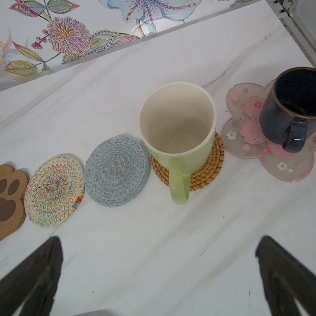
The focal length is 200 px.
How deep is the navy cup located at <297, 105> relative to the fingertips, in the gripper's pointing direction? A rough figure will do. Spell it out. eighteen centimetres
The navy cup located at <297, 105>: left or right of the hand? right
Sideways, where's the flower located at <239, 129> compared to the fingertips? A rough figure will do. Spell it out. thirteen centimetres to the right
Project the fingertip-to-flower located at <239, 129> vector onto the approach axis: how long is it? A rough figure will do. Spell it out. twenty centimetres
